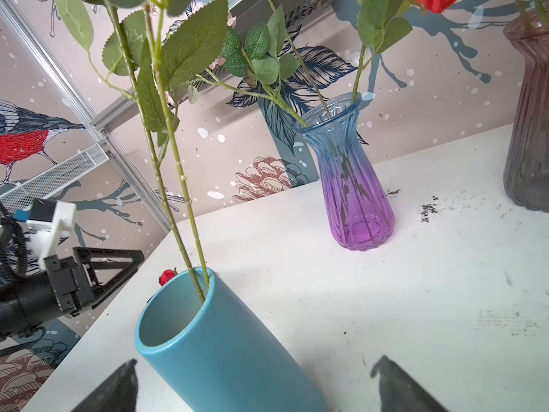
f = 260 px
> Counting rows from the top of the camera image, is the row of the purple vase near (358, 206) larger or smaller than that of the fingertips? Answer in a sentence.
The row number is smaller for the purple vase near (358, 206).
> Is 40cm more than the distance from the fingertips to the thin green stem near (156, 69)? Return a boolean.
True
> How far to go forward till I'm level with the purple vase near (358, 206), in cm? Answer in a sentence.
The approach depth from the fingertips to the purple vase near (358, 206) is about 31cm.
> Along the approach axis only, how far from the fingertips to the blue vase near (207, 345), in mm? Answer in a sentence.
The remaining forward travel before the fingers are even with the blue vase near (207, 345) is 58mm.
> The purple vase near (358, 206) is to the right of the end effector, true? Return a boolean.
True
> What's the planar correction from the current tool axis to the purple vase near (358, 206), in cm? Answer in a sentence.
To center the purple vase near (358, 206) on the tool axis, the gripper moves 16cm to the right and 7cm down.
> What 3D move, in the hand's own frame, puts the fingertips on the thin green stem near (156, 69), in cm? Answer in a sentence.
Measured from the fingertips in gripper coordinates, the thin green stem near (156, 69) lies 6cm to the left, 10cm up and 12cm forward.
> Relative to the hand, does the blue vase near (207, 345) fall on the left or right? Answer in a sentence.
In this image, the blue vase near (207, 345) sits on the gripper's left.
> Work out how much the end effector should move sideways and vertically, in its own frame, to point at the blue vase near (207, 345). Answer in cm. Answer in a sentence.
Aligning the claw with the blue vase near (207, 345) in the tool frame takes 3cm to the left and 6cm down.
